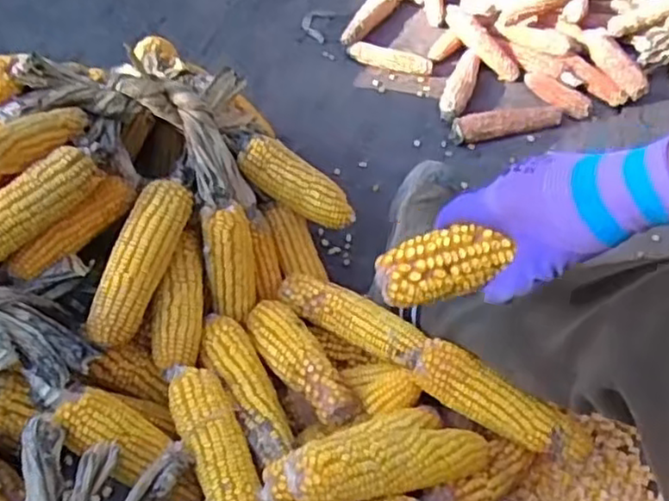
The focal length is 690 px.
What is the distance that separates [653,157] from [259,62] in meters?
0.993

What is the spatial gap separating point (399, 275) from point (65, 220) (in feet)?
1.284

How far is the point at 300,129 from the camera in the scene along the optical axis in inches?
47.12

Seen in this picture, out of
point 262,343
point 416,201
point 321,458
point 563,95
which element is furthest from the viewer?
point 563,95

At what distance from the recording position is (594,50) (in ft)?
4.221

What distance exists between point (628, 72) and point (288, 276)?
774 millimetres

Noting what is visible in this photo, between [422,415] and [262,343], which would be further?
[262,343]

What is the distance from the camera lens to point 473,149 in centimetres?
116.1

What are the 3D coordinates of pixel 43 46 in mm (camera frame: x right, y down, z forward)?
(-624, -439, 1471)

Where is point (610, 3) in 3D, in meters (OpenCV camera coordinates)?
(0.541, -0.484, 1.362)

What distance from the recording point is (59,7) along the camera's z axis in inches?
59.95

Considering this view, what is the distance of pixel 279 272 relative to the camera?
864 mm

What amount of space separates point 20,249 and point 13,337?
98mm

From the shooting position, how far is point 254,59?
133.7 cm

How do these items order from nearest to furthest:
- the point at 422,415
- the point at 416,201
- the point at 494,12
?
the point at 422,415
the point at 416,201
the point at 494,12

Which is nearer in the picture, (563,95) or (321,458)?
(321,458)

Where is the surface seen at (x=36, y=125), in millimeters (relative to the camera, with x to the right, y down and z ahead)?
(-311, -131, 715)

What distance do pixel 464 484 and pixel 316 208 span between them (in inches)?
14.25

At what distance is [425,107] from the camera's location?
1218mm

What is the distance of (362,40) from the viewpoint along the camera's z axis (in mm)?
1316

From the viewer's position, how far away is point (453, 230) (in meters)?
0.511

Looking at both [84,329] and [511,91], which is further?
[511,91]

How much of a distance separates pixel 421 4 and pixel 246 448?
109.7 cm
